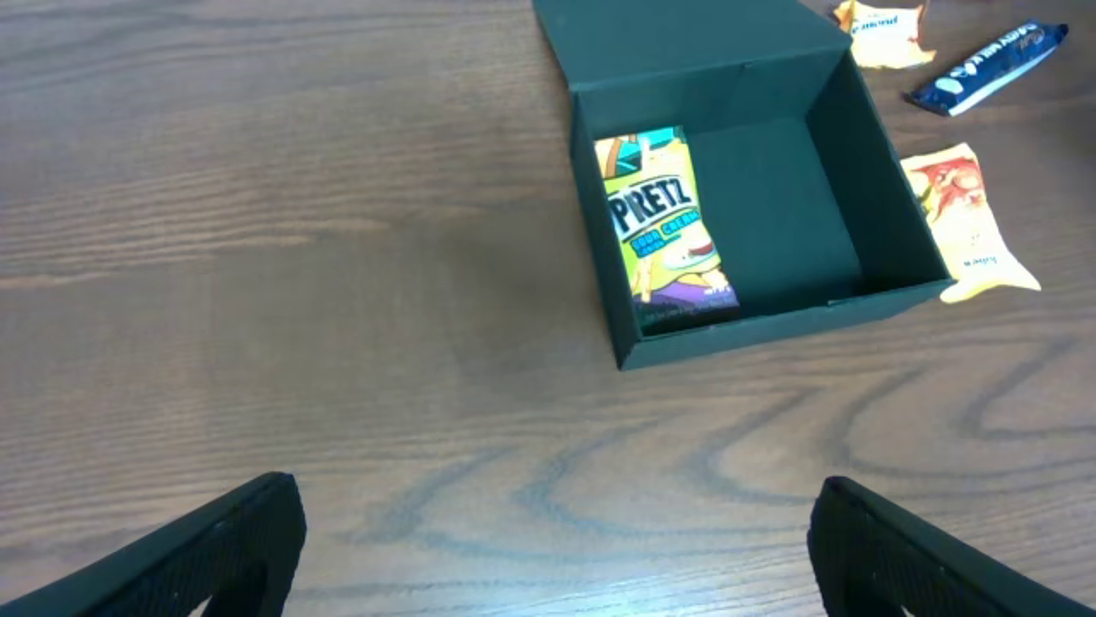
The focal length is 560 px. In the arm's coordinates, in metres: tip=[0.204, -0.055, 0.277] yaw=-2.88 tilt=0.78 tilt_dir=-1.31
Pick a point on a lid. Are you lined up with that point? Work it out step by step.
Lid: at (622, 40)
Spot straight below the gripper: (551, 499)
Gap right in the image ≈ 0.051 m
Gap up in the image ≈ 0.321 m
Image right, in the arm's axes = (cos(yaw), sin(yaw)) = (cos(-2.88), sin(-2.88)) = (-0.966, -0.259)
Image up, in the arm's axes = (-sin(yaw), cos(yaw)) = (0.259, -0.966)
Move = gap right * image right + gap up * image up = 0.051 * (-0.966, -0.259) + 0.321 * (0.259, -0.966) = (0.034, -0.323) m
Goal = tip + move = (0.204, -0.055) + (0.034, -0.323) = (0.238, -0.378) m
Distance to move = sqrt(0.034^2 + (-0.323)^2) = 0.325 m
Lined up (within 0.02 m)? 0.325 >= 0.02, so no
